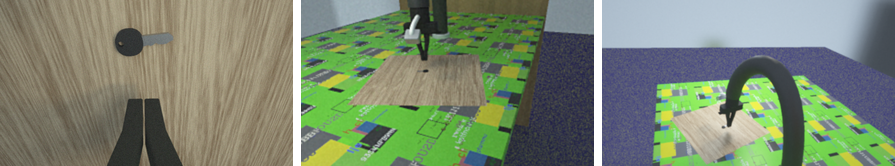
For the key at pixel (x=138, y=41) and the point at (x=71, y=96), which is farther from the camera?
the point at (x=71, y=96)
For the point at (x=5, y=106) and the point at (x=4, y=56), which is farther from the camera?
the point at (x=5, y=106)
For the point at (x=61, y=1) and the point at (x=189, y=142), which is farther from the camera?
the point at (x=189, y=142)
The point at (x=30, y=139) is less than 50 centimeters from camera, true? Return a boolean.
true
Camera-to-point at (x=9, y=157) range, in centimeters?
approximately 21.4 centimeters
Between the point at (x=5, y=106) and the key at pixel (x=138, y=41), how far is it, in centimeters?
approximately 13.5 centimeters
